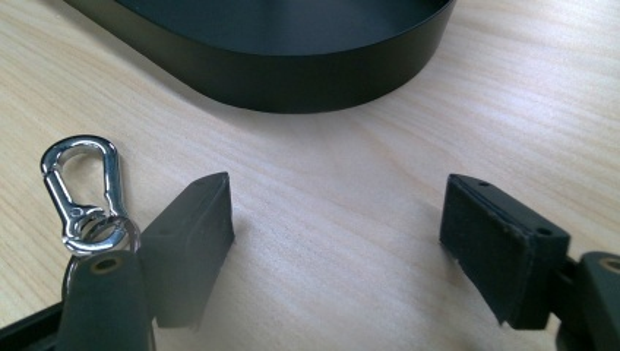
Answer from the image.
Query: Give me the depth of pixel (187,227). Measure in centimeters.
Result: 6.6 cm
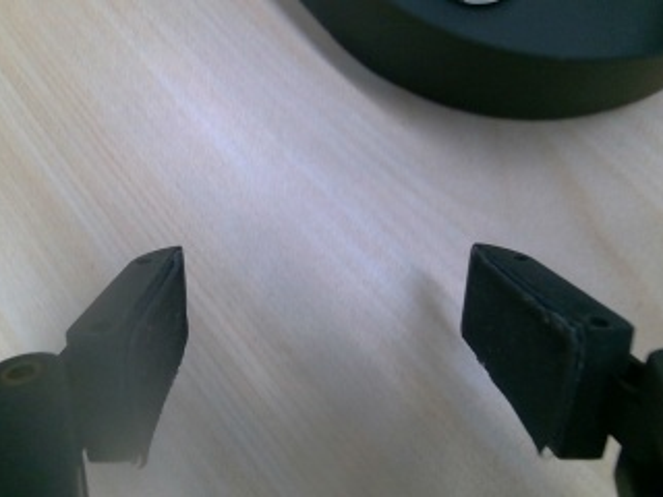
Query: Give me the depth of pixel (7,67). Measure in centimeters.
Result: 13.4 cm
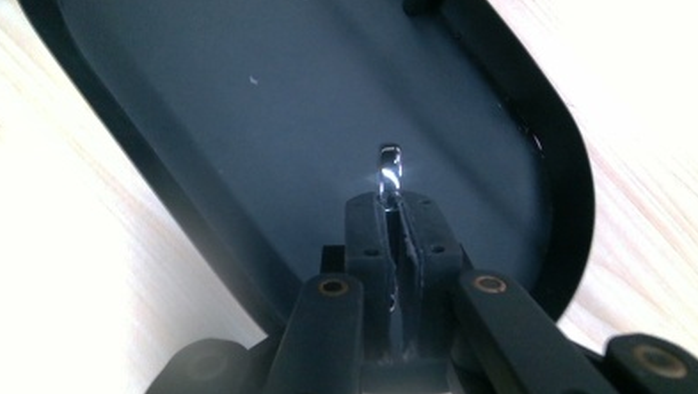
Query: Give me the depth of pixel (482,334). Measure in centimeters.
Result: 6.2 cm
